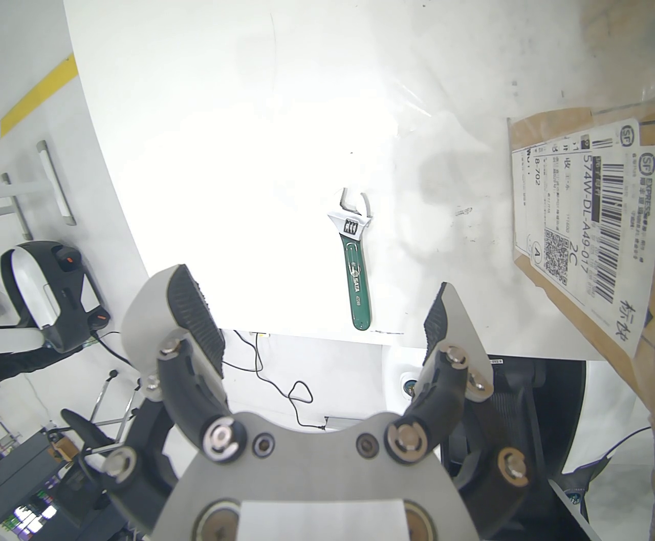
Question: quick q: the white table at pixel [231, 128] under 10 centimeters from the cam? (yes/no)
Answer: no

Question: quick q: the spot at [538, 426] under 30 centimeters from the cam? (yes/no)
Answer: no

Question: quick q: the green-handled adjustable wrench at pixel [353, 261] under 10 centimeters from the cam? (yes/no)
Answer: no

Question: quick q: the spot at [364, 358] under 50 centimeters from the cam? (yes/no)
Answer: no

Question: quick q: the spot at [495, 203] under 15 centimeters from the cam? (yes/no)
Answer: no

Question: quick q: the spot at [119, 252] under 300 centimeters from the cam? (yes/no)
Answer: yes

